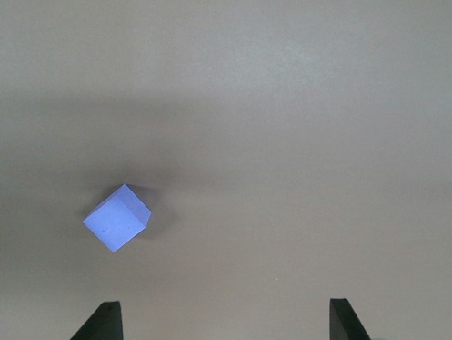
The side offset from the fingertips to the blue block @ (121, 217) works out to 0.160 metres to the left.
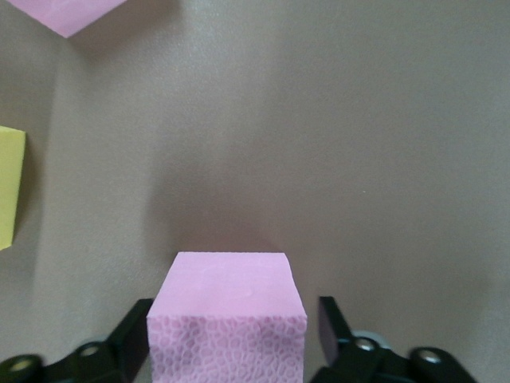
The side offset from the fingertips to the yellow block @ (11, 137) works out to 0.106 metres to the left.
